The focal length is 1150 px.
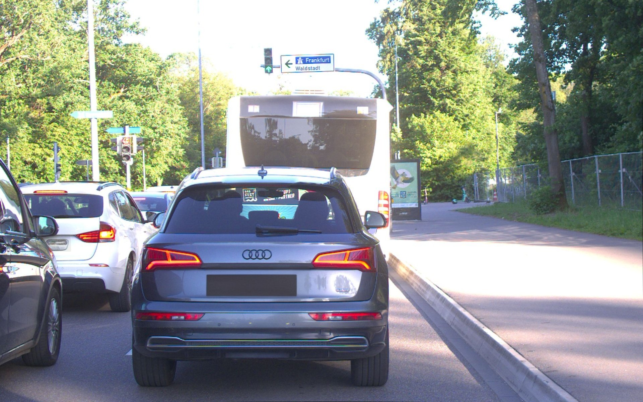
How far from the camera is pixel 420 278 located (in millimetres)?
17913

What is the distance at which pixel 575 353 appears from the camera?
920cm

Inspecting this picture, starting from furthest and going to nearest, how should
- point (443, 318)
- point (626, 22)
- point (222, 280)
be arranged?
1. point (626, 22)
2. point (443, 318)
3. point (222, 280)

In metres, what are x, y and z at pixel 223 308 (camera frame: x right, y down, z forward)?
(-0.64, 0.74, 7.64)

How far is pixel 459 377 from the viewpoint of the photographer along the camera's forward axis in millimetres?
9189

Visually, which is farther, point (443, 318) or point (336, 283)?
point (443, 318)

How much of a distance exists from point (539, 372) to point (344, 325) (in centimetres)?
168

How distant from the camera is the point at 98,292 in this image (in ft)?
42.7

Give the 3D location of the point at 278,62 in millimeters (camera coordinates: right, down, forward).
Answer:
(-1297, -4275, 36716)

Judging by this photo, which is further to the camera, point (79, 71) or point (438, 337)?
point (79, 71)

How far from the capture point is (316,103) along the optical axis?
1725cm

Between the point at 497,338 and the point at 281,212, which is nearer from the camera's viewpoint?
the point at 281,212

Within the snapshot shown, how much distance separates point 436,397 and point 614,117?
156 feet

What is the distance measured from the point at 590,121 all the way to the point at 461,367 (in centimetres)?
4478

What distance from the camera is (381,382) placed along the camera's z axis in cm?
814

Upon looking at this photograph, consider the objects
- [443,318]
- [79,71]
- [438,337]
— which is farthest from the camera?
[79,71]

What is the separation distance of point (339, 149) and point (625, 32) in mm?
24843

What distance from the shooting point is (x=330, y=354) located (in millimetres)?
7653

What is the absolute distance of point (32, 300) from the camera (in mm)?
8565

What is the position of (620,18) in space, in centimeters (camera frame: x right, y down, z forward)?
(1028, -607, 3925)

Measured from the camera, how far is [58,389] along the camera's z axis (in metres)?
8.61

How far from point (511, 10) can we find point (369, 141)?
27827 mm

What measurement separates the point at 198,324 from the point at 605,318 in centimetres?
517
